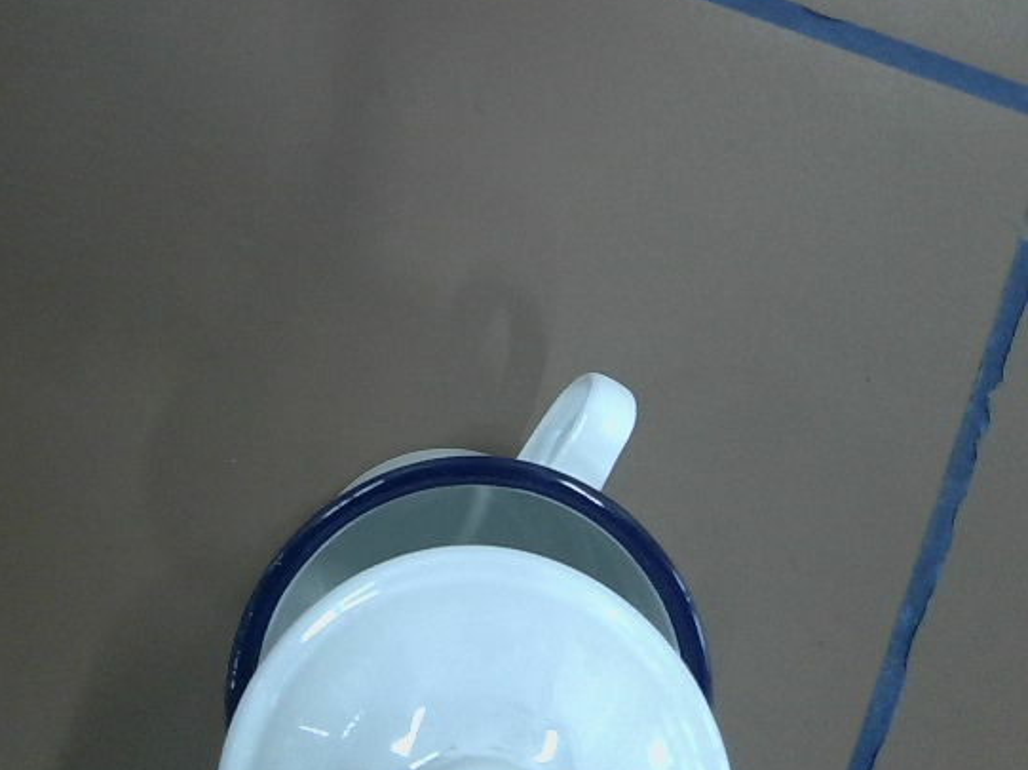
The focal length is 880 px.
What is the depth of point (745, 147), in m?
0.304
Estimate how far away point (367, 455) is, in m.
0.298
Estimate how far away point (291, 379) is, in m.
0.297
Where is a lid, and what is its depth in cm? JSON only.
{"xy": [477, 673], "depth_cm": 16.4}
